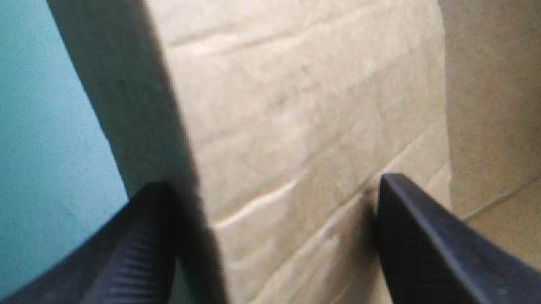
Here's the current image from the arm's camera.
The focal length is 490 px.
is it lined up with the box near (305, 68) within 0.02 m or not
Nope
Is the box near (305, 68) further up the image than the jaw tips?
Yep
